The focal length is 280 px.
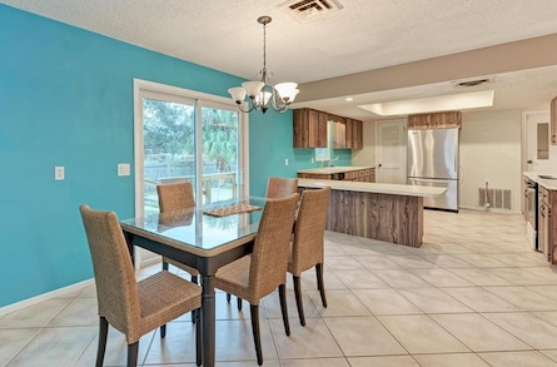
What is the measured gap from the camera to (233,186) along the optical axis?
4.08m

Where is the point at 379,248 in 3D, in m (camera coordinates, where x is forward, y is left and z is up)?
(3.94, -1.19, -0.77)

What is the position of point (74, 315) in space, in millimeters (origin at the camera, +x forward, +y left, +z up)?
(2027, 1570, -995)

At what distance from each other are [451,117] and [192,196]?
5.36 metres

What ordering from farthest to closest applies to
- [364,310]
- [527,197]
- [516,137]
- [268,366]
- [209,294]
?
[516,137] → [527,197] → [364,310] → [268,366] → [209,294]

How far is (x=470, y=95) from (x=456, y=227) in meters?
2.24

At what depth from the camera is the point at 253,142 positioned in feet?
14.1

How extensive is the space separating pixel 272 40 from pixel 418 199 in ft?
8.90

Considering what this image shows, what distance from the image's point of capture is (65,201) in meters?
2.21

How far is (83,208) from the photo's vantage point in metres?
1.33

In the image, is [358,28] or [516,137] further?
[516,137]

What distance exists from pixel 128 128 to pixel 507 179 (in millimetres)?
6663

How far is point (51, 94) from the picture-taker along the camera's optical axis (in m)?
2.01

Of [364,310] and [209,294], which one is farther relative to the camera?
[364,310]

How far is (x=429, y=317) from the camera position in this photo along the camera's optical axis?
2422 mm

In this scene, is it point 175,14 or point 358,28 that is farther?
point 358,28

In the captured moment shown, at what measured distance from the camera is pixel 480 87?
3.89 meters

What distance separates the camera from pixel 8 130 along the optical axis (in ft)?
5.89

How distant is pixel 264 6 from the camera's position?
203 cm

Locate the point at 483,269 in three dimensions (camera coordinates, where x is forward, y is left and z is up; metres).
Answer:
(3.39, -1.99, -0.82)

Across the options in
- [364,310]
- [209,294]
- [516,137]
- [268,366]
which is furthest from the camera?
[516,137]

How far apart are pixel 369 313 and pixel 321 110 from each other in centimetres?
393

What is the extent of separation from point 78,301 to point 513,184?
279 inches
